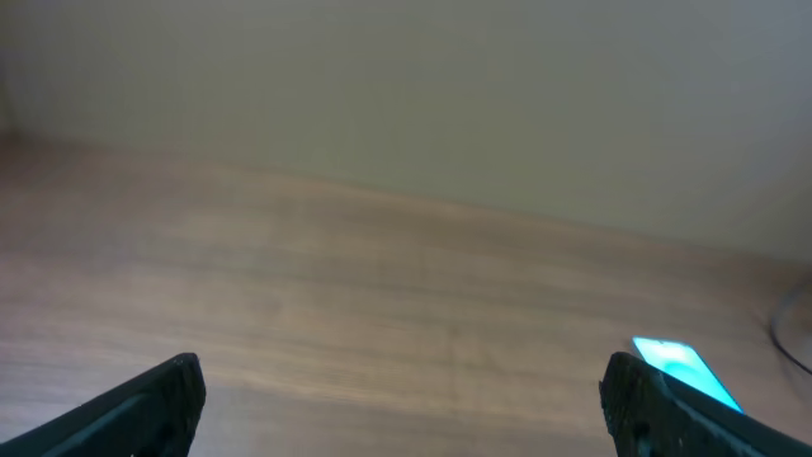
I need to move sideways to line up with the phone, and the move is 0.266 meters right.
Ignoring sideways offset, the phone is ahead of the fingertips along the approach axis by 0.245 meters.
